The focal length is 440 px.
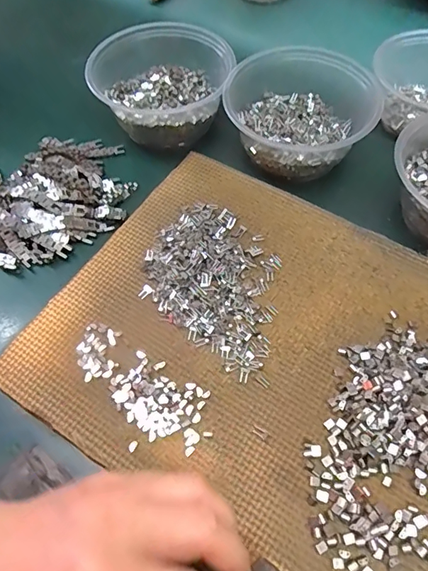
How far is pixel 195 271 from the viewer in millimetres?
350

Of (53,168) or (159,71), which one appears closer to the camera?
(53,168)

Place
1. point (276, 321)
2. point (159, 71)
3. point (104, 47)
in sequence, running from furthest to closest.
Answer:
point (159, 71) > point (104, 47) > point (276, 321)

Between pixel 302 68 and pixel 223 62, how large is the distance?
7.8 centimetres

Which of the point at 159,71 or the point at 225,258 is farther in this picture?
the point at 159,71

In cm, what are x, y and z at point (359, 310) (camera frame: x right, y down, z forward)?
(11.0, 1.9, 33.7)

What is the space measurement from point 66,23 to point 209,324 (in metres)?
0.513

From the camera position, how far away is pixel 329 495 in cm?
26.8

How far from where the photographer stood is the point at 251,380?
309 mm

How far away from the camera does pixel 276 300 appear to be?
0.342m

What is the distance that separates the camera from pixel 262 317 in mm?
332

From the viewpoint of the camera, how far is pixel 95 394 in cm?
30.5

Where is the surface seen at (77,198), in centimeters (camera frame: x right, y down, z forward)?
(-12.0, -7.7, 39.0)

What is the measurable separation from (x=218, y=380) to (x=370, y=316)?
0.124m

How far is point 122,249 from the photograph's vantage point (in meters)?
0.371

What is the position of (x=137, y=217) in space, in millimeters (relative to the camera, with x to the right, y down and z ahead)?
(-66, -59, 385)

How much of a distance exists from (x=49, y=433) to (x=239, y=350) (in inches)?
5.58

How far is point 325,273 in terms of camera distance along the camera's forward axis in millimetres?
355

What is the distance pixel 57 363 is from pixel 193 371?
9.8cm

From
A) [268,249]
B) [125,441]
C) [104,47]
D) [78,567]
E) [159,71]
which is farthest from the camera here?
[159,71]

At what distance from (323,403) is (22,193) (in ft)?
0.973

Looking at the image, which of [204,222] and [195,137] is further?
[195,137]

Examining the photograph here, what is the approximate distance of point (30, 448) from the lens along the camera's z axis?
11.66 inches
